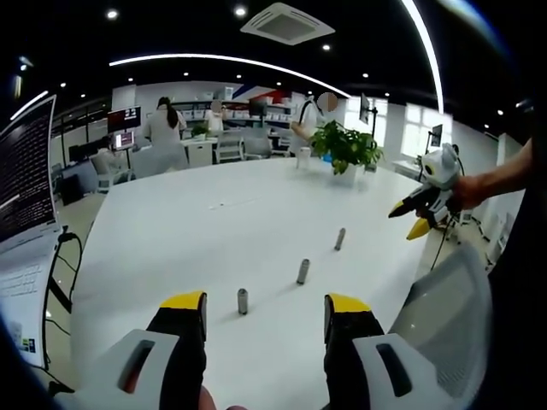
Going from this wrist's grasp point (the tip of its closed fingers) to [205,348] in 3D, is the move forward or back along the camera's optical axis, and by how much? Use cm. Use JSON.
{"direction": "forward", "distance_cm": 7.9}

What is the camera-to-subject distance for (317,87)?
529.6 cm

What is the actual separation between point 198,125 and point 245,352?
12.613 feet

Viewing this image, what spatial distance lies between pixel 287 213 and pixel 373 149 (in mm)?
579

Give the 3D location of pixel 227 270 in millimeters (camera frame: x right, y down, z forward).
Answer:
(-83, 115, 347)

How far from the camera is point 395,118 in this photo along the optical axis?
3942mm

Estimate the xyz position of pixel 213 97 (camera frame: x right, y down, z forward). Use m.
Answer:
(-1.762, -3.662, 4.700)

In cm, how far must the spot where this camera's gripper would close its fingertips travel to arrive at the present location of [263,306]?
18.9

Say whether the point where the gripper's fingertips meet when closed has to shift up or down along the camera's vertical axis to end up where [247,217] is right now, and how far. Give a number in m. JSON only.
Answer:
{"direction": "up", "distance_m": 0.046}

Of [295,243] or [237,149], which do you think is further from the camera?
[237,149]

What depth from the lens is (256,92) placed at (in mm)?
5246

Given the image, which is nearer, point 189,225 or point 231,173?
point 189,225

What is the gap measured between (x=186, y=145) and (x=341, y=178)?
2.555 metres

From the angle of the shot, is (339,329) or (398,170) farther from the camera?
(398,170)

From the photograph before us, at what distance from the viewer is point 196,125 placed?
3197 mm

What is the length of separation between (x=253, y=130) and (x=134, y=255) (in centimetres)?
242.5

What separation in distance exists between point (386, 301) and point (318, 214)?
0.365 metres

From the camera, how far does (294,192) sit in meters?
0.761

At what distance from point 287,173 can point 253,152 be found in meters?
1.413

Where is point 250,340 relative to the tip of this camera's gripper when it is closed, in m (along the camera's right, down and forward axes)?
(-0.030, 0.129, 0.103)

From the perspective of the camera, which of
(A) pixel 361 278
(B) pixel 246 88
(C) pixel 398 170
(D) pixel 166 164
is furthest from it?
(B) pixel 246 88

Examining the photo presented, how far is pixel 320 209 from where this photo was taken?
0.623 meters

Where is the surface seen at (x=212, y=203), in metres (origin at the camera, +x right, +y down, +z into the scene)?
(-0.199, -0.033, 0.616)

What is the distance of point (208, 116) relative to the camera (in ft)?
12.722

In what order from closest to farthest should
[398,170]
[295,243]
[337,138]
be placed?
1. [295,243]
2. [337,138]
3. [398,170]

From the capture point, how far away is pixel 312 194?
0.758 metres

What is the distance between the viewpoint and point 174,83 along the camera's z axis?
392.4 centimetres
